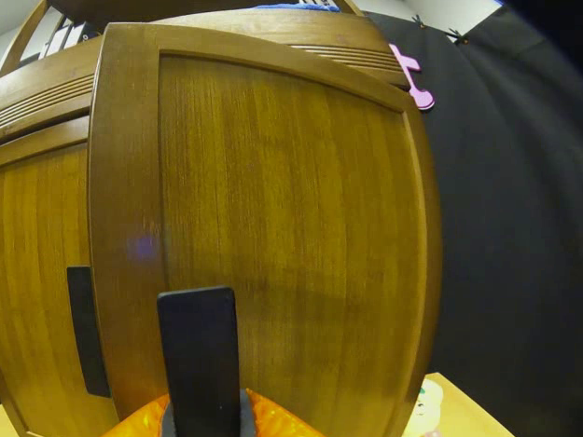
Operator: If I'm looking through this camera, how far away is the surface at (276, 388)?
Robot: Around 15.8 centimeters.
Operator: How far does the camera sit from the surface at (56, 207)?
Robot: Around 23.4 centimeters.
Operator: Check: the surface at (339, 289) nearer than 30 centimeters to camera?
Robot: Yes.
